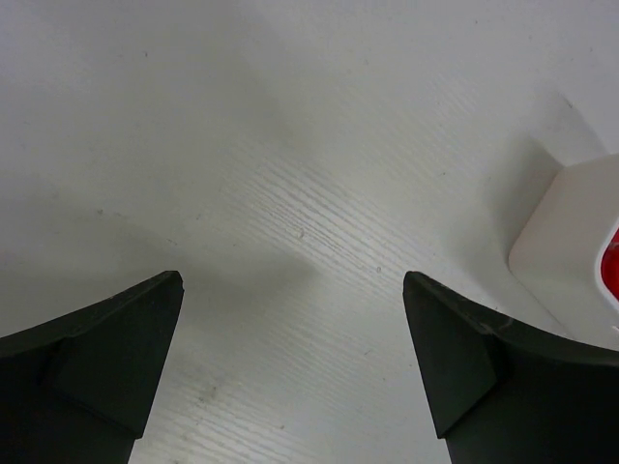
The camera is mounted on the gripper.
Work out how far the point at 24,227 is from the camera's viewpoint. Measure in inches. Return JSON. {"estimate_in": 5.9}
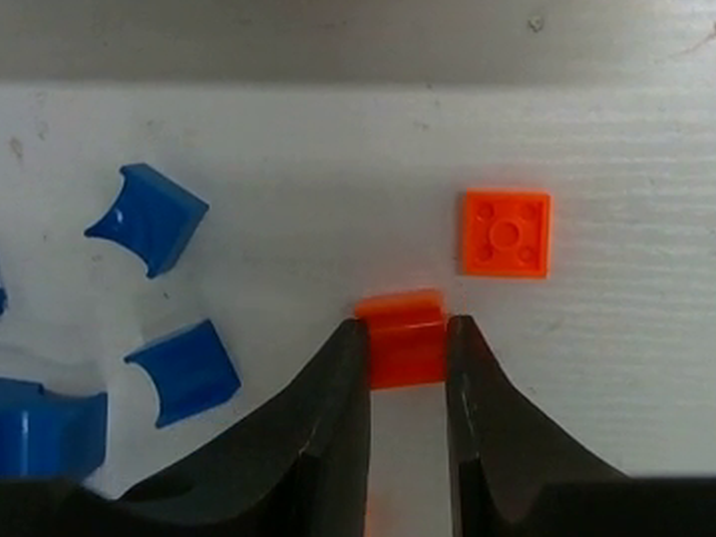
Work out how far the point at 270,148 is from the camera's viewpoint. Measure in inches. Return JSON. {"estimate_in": 6.0}
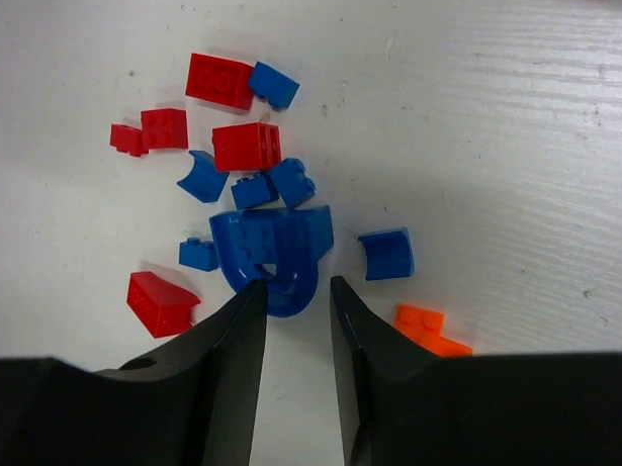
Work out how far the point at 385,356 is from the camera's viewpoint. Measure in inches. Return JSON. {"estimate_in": 3.0}
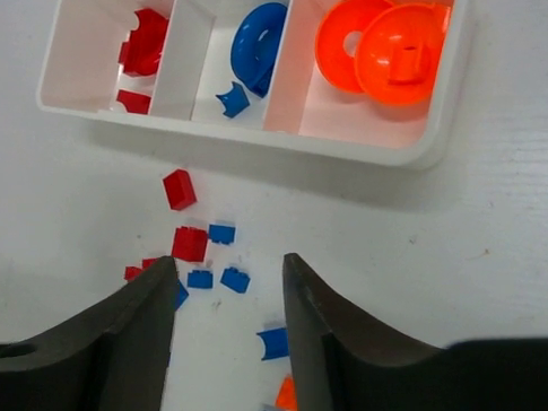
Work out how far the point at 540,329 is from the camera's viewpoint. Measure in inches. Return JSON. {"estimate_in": 7.6}
